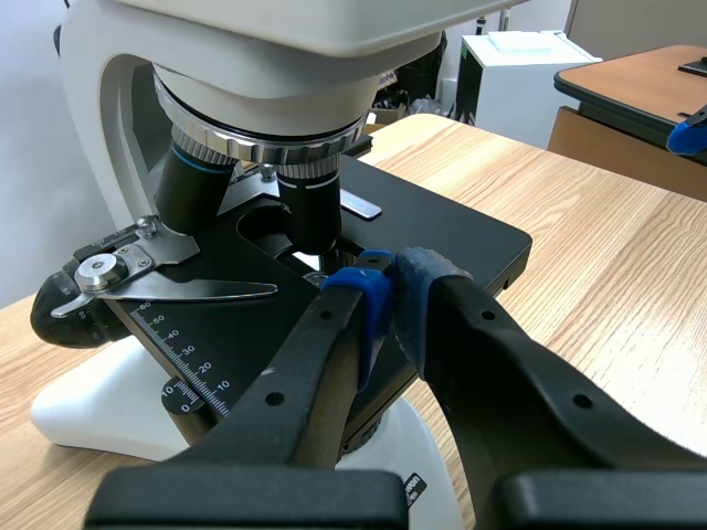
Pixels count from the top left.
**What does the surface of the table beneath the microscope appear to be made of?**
The table surface appears to be made of wood or a wood-effect laminate.

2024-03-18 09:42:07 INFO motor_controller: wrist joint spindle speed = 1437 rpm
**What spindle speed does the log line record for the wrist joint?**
The log line records a spindle speed of 1437 rpm.

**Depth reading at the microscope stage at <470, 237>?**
approx. 18.1 centimeters

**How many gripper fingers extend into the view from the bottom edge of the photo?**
Two gripper fingers extend into the view from the bottom edge.

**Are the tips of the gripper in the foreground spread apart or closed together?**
The tips of the gripper are closed together.

